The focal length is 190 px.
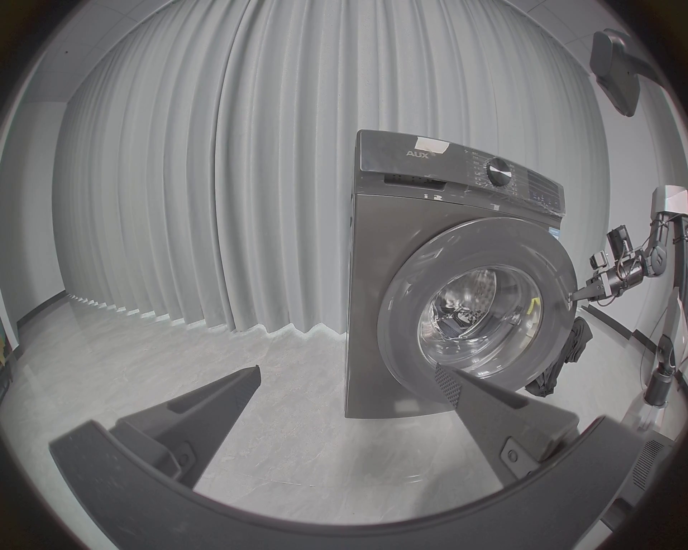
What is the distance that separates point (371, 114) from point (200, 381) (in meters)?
1.430

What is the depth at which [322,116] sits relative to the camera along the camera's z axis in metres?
0.689

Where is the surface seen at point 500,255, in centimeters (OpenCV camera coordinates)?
(34.2, -4.3, 32.9)

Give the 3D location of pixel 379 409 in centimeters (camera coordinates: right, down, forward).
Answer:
(12.0, 45.0, 53.3)

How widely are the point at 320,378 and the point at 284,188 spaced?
870mm

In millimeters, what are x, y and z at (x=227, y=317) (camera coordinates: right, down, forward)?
(-661, 244, 943)

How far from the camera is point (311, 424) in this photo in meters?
0.543

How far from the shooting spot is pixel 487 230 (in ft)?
1.003

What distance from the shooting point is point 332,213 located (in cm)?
82.9

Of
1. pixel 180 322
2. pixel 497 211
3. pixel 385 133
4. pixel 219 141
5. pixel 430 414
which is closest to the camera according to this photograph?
pixel 385 133

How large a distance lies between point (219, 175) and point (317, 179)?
46.9 centimetres

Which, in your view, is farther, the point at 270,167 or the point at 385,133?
the point at 270,167

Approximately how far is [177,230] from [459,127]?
5.134 feet

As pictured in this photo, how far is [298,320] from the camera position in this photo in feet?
3.342

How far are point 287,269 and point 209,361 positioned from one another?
2.054 ft

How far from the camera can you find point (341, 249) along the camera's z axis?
0.865 metres

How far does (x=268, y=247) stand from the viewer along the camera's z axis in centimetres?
88.9

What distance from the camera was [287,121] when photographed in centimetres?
66.8

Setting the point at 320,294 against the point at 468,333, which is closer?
the point at 468,333

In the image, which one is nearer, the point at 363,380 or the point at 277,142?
the point at 363,380

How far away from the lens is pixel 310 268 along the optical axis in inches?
36.91

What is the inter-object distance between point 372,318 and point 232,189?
2.858 feet

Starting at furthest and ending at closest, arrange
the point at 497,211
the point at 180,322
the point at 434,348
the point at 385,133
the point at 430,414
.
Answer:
the point at 180,322 → the point at 430,414 → the point at 434,348 → the point at 497,211 → the point at 385,133
